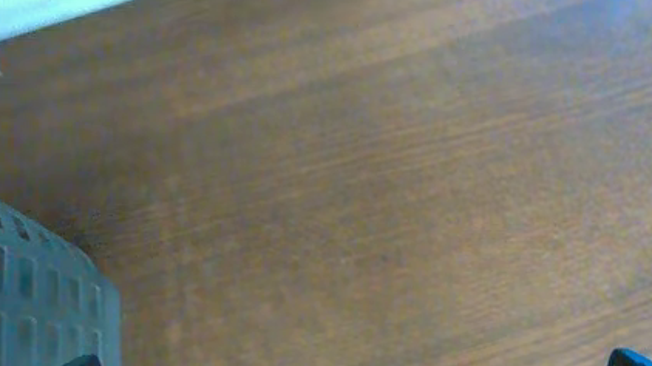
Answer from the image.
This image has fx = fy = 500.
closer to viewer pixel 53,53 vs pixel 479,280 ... Pixel 479,280
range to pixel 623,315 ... 31.7 centimetres
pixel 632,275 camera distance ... 32.5 centimetres
